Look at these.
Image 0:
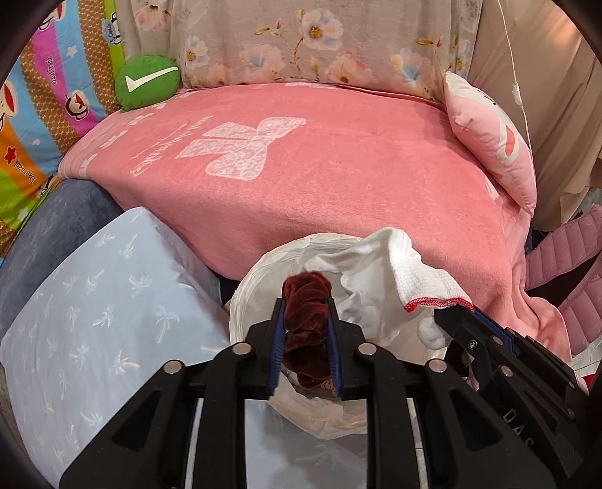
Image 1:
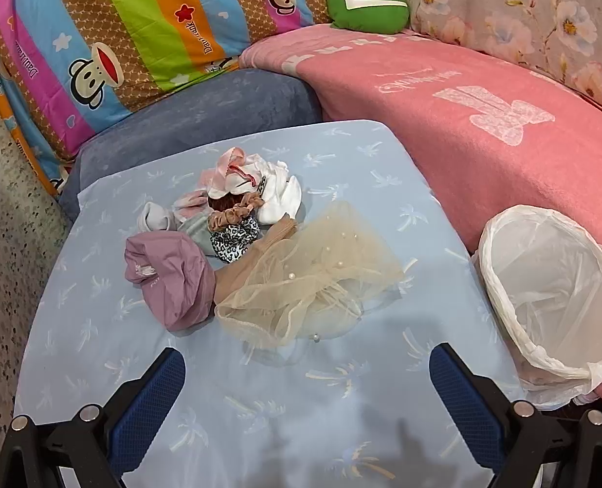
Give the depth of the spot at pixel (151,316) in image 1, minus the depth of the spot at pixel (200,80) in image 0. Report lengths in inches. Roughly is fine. -19
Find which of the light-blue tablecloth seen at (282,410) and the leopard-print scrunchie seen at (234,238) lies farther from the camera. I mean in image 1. leopard-print scrunchie
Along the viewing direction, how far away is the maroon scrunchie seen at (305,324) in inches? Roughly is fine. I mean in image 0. 4
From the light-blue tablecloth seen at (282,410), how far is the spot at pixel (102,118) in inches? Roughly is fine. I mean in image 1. 41
